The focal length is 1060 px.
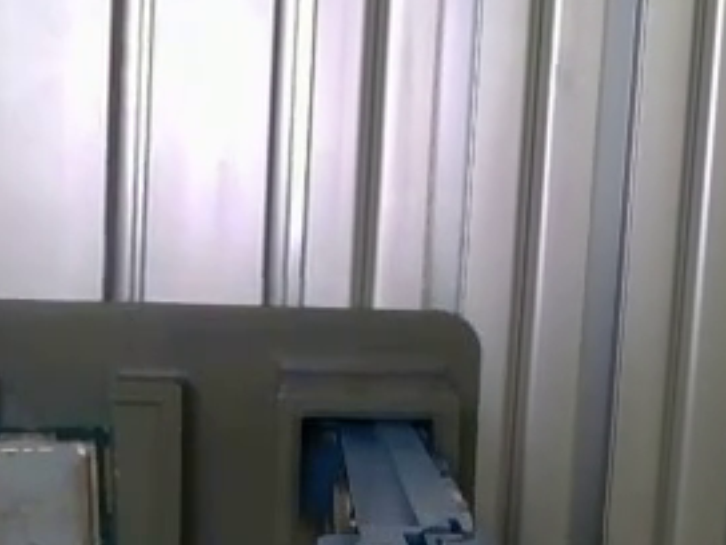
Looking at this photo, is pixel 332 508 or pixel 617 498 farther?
pixel 617 498

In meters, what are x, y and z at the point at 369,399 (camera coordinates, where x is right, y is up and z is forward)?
(0.001, -0.029, 0.237)

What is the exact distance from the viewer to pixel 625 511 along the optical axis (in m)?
0.264

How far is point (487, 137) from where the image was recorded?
0.260 m

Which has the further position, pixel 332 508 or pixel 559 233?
pixel 559 233

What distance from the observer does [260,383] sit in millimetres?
251

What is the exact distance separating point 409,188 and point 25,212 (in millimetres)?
94

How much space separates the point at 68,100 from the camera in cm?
25.6

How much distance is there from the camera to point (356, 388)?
0.791 feet

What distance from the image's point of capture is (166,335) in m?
0.251

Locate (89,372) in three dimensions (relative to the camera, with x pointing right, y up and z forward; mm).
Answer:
(-65, -24, 248)

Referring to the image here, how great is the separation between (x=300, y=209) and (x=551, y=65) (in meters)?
0.070

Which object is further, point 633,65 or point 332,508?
point 633,65

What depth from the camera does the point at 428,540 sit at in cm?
15.8

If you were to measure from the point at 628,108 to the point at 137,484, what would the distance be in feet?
0.490

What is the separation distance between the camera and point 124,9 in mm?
256

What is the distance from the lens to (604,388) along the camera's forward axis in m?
0.264

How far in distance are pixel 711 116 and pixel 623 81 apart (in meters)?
0.023

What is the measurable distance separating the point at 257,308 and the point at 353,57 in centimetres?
6.5

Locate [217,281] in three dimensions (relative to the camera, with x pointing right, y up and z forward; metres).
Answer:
(-0.036, -0.003, 0.258)
